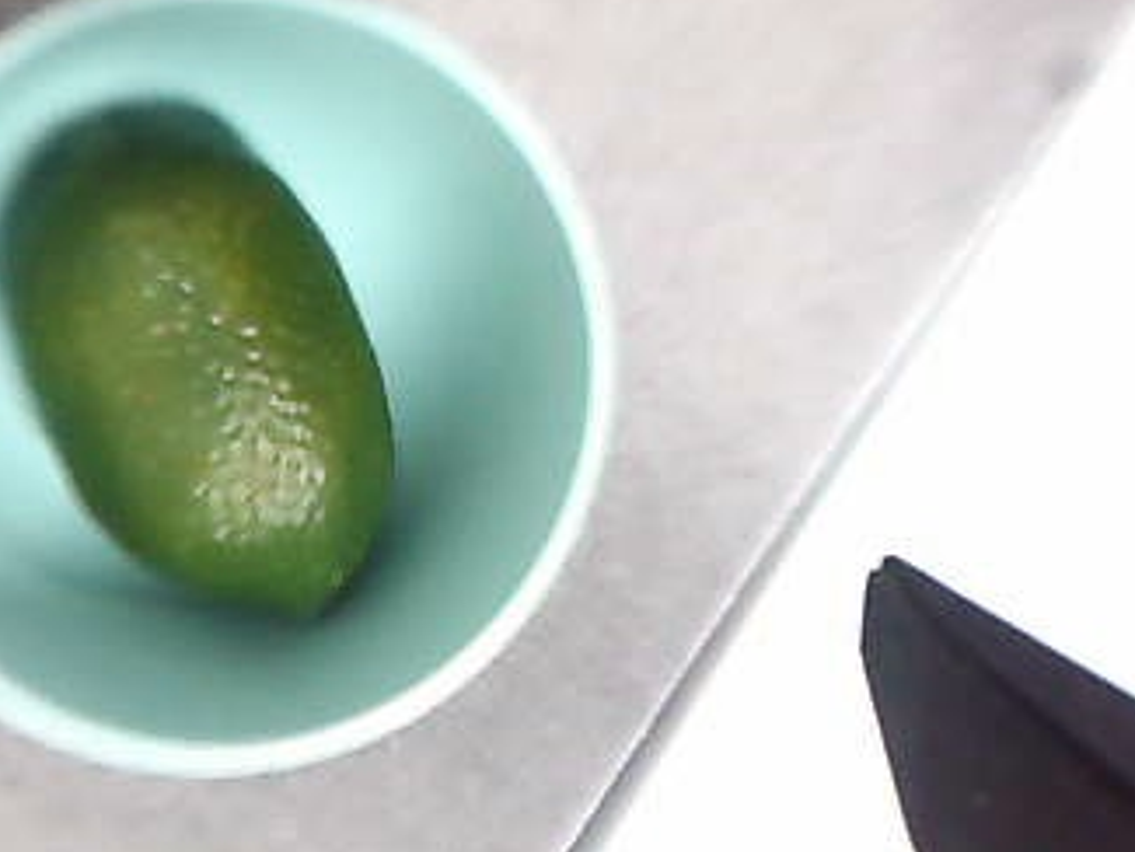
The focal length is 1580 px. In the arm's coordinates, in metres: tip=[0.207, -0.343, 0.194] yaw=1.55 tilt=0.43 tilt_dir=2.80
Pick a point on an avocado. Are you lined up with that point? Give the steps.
Avocado: at (200, 382)
Going straight down, the gripper lands at: (244, 458)
Error right in the image ≈ -0.007 m
Error up in the image ≈ 0.012 m
Image right, in the arm's axes = (cos(yaw), sin(yaw)) = (cos(1.55), sin(1.55)) = (0.021, 1.000)
Image up, in the arm's axes = (-sin(yaw), cos(yaw)) = (-1.000, 0.021)
Move = error right × image right + error up × image up = -0.007 × (0.021, 1.000) + 0.012 × (-1.000, 0.021) = (-0.012, -0.007) m
New position = tip + move = (0.207, -0.343) + (-0.012, -0.007) = (0.195, -0.350) m
Length of the move = √((-0.012)² + (-0.007)²) = 0.014 m
Lined up (within 0.02 m)? 0.014 < 0.02, so yes
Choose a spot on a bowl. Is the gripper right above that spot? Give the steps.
Bowl: at (448, 207)
Going straight down, the gripper lands at: (244, 458)
Error right in the image ≈ 0.035 m
Error up in the image ≈ 0.040 m
Image right, in the arm's axes = (cos(yaw), sin(yaw)) = (cos(1.55), sin(1.55)) = (0.021, 1.000)
Image up, in the arm's axes = (-sin(yaw), cos(yaw)) = (-1.000, 0.021)
Move = error right × image right + error up × image up = 0.035 × (0.021, 1.000) + 0.040 × (-1.000, 0.021) = (-0.039, 0.036) m
New position = tip + move = (0.207, -0.343) + (-0.039, 0.036) = (0.168, -0.307) m
Length of the move = √((-0.039)² + 0.036²) = 0.053 m
Lined up (within 0.02 m)? 0.053 ≥ 0.02, so no
